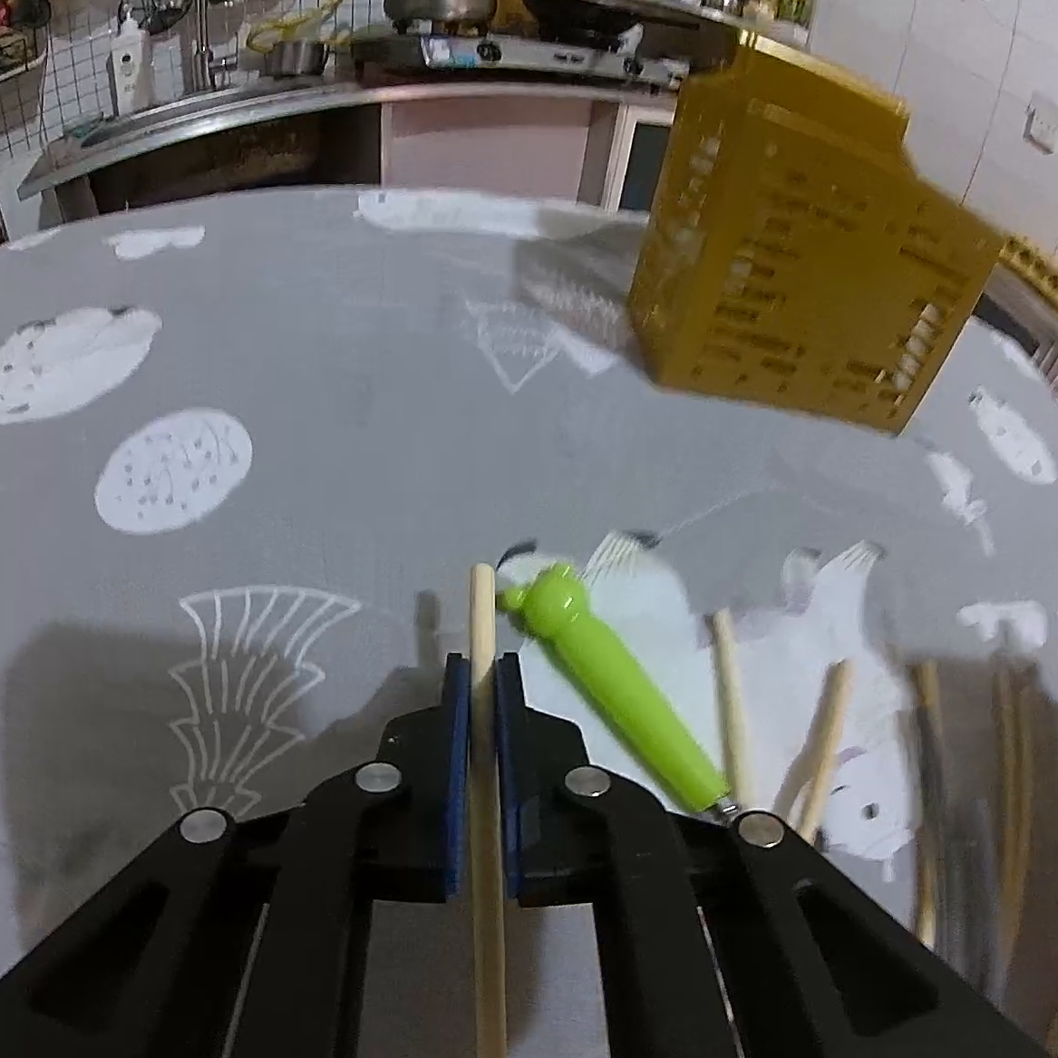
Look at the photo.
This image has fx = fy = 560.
Prompt: how far away is the pale wooden chopstick at pixel [484, 619] from the green-handled utensil at pixel [602, 683]
Give it in cm. Roughly is fine. Format: JSON
Response: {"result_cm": 4}

Prompt: Jaw opening for the green-handled utensil? Give it in cm. Roughly is fine. Format: JSON
Response: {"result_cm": 2}

Prompt: Is the green-handled utensil or the yellow slotted utensil holder the nearer one? Format: JSON
Response: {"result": "green-handled utensil"}

